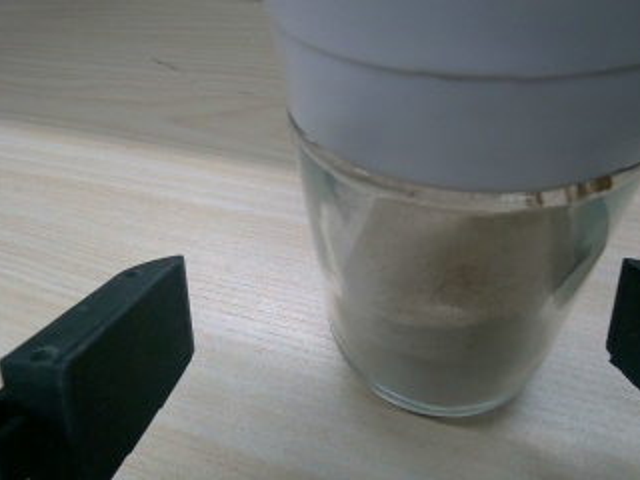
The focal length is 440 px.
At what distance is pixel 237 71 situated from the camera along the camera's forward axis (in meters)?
0.303

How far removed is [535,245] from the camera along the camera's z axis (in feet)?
0.255

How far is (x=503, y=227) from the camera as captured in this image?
7.4cm

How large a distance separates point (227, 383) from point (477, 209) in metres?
0.115

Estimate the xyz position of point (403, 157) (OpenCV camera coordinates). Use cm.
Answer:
(1.4, -1.4, 7.0)

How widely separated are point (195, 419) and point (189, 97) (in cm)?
21.0

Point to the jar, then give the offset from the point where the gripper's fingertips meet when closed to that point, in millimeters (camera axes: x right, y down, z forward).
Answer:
(455, 291), offset (10, 4, -22)

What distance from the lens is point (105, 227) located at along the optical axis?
0.214 m

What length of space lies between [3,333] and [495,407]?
0.608 ft

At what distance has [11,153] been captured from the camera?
10.41 inches

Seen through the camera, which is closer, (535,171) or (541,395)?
(535,171)

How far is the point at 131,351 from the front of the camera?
0.074m

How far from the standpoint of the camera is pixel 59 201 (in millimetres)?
231

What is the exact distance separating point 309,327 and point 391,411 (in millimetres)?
43

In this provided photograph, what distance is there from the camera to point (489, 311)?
0.092 metres

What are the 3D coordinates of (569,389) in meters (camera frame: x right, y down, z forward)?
(0.083, 0.050, 0.137)

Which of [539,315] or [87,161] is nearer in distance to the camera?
[539,315]

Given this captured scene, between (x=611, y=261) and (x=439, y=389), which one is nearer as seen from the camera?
(x=439, y=389)
